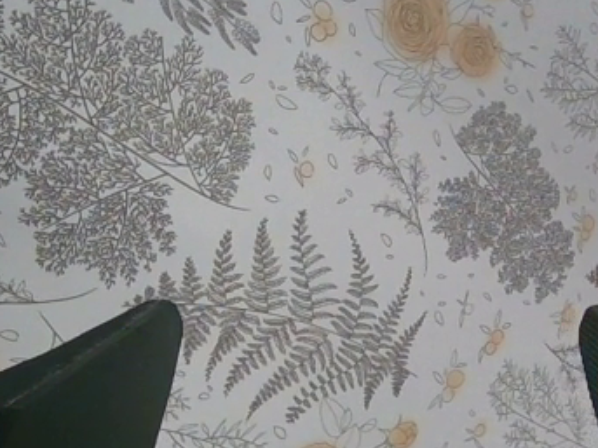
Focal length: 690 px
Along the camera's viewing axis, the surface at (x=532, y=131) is 37.9 centimeters out.
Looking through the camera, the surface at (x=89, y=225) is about 28.2 centimeters away.
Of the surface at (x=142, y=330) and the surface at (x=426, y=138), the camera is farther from the surface at (x=426, y=138).
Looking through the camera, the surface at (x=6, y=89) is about 26.2 centimeters away.
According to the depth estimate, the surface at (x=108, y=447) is 11.8 centimeters from the camera.
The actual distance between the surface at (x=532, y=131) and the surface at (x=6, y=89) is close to 26.6 centimeters.
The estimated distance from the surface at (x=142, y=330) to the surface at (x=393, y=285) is 23.3 centimeters.
